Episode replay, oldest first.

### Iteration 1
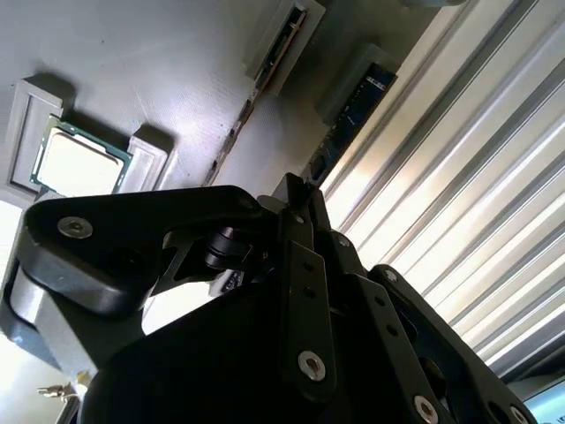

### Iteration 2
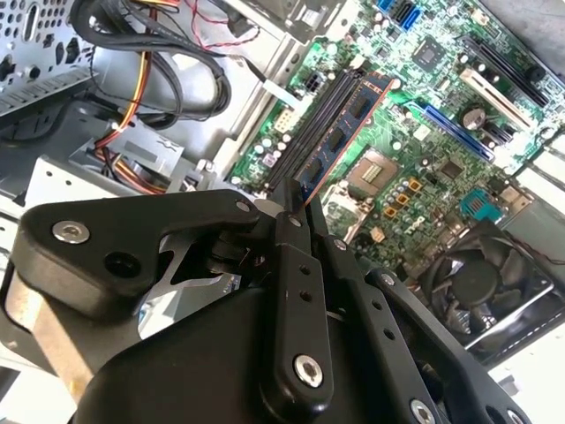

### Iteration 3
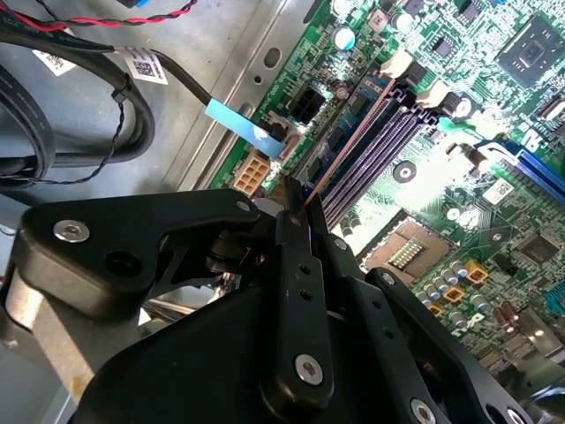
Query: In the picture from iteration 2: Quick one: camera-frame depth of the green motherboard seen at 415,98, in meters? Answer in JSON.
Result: {"estimate_m": 0.313}
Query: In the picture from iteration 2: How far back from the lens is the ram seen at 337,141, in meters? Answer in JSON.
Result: {"estimate_m": 0.141}
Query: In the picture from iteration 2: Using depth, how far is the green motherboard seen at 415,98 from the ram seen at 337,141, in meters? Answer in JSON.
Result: {"estimate_m": 0.211}
